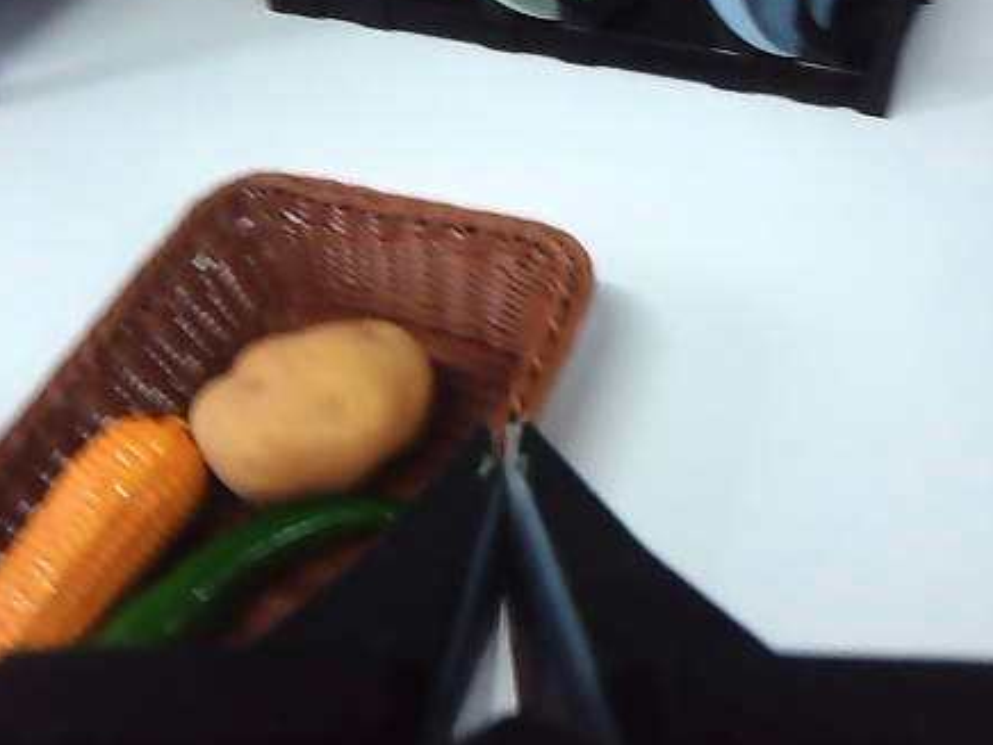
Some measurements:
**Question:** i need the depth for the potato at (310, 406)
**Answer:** 375mm.

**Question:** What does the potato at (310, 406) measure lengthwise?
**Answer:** 92mm.

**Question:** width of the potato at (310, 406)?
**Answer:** 63mm.

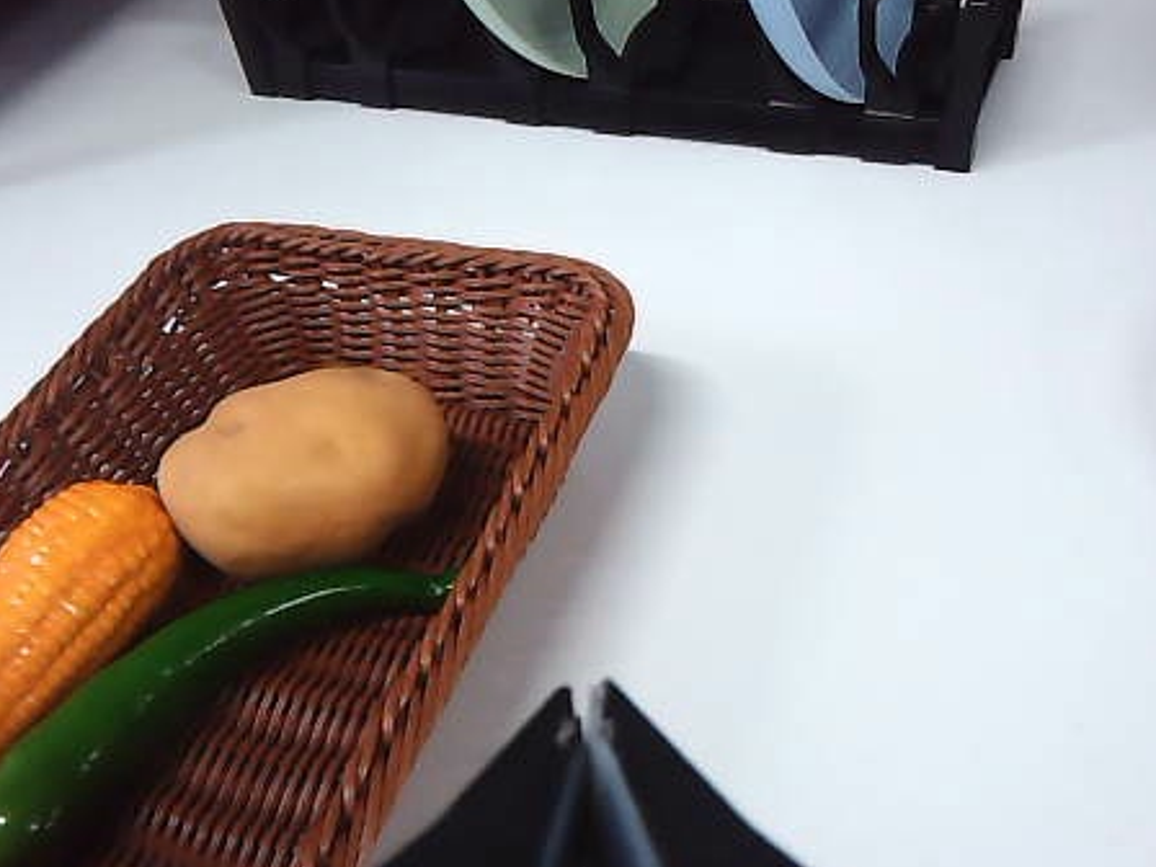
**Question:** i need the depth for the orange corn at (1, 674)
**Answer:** 332mm.

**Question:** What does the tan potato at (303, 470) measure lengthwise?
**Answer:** 91mm.

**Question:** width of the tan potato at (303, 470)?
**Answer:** 61mm.

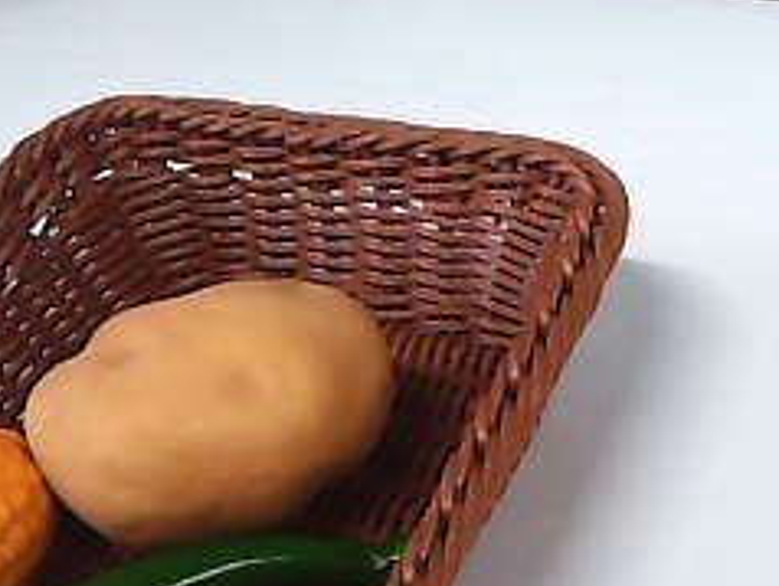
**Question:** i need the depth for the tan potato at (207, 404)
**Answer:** 355mm.

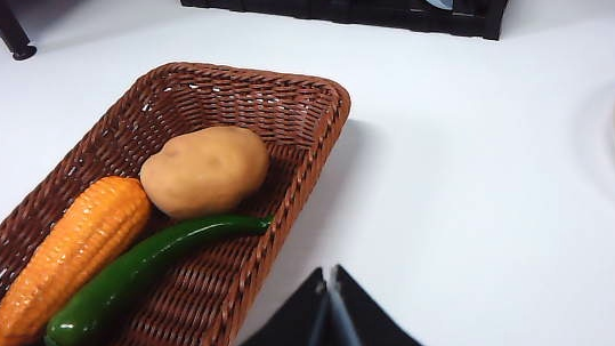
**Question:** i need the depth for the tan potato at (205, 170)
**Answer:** 355mm.

